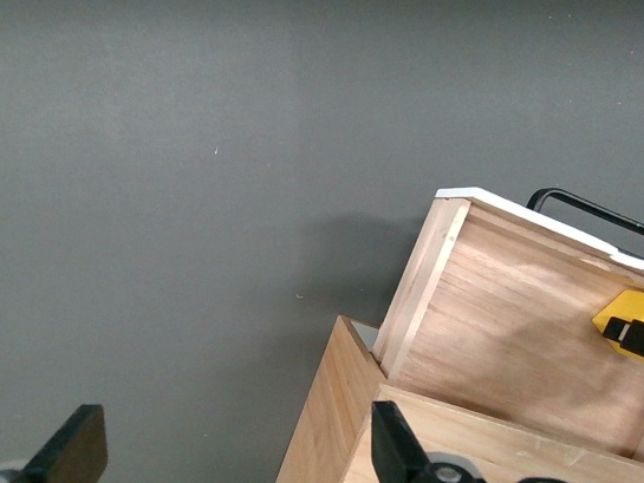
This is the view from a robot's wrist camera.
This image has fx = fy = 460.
how far should the hand go to the side and up or down to be in front of the black handle
Answer in a sentence. -> Pointing the fingers straight at the black handle calls for a shift of 27.7 cm to the right and 9.8 cm up.
Forward distance along the tool axis, fingertips to the black handle? Answer in a sentence. -> Along the tool axis, the black handle sits beyond the tool tip by 25.4 cm.
